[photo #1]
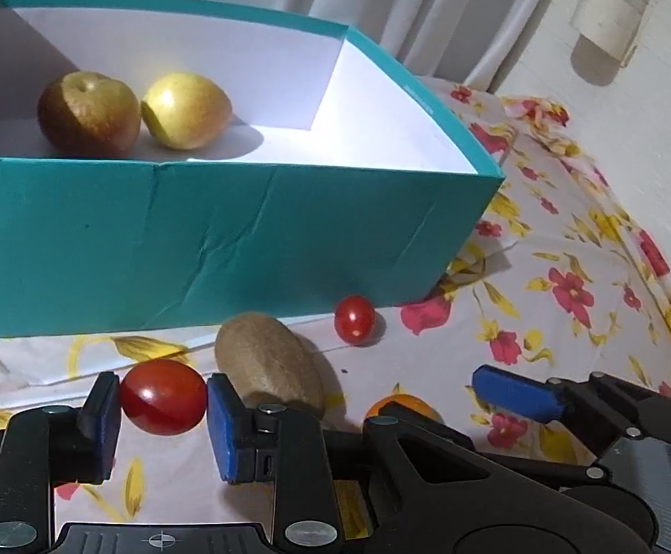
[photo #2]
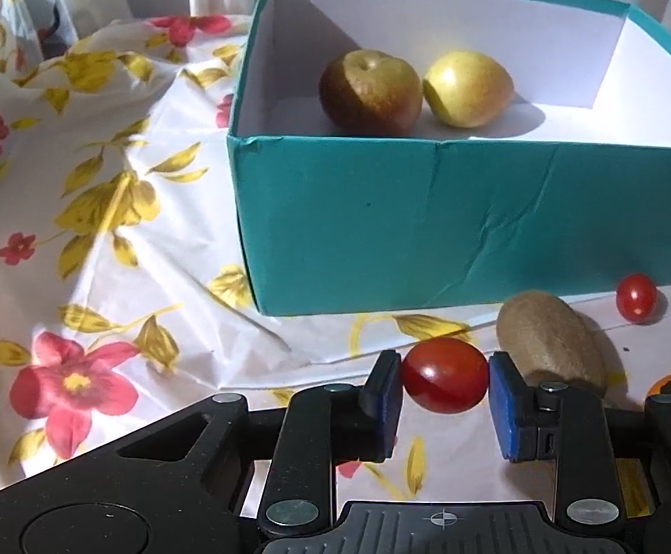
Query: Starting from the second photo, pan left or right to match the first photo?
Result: right
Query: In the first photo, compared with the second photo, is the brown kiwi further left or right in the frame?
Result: left
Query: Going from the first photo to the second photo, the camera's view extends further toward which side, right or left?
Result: left
